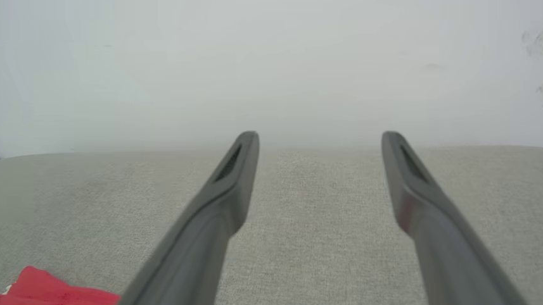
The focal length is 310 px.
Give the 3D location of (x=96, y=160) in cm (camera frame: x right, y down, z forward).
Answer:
(-30.5, 1.2, 58.8)

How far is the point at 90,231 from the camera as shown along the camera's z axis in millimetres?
400

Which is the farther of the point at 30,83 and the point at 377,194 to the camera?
the point at 30,83

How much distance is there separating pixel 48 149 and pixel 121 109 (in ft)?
1.010

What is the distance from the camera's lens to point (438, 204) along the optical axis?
7.3 cm

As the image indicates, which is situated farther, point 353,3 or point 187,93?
point 187,93

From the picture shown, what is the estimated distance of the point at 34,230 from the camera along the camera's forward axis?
425 mm

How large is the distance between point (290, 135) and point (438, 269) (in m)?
0.615

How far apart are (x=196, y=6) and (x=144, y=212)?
1.279ft

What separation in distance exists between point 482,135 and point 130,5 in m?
0.740

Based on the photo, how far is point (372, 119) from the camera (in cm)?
60.4

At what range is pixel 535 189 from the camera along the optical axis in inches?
12.45

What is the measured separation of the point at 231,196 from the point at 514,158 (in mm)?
446

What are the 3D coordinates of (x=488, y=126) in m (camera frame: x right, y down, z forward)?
(0.419, -0.049, 0.544)

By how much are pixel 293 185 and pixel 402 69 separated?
1.048 feet

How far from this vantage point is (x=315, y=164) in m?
0.440

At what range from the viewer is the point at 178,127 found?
0.746 metres

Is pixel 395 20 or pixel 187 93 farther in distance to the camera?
pixel 187 93

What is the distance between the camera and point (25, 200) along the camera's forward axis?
0.496 metres

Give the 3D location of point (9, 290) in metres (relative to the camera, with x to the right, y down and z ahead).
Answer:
(-0.258, 0.136, 0.343)

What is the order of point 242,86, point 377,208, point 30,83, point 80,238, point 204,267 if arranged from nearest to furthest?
point 204,267 → point 377,208 → point 80,238 → point 242,86 → point 30,83

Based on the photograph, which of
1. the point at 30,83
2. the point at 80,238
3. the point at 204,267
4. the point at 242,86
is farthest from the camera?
the point at 30,83

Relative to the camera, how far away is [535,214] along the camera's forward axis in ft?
0.944
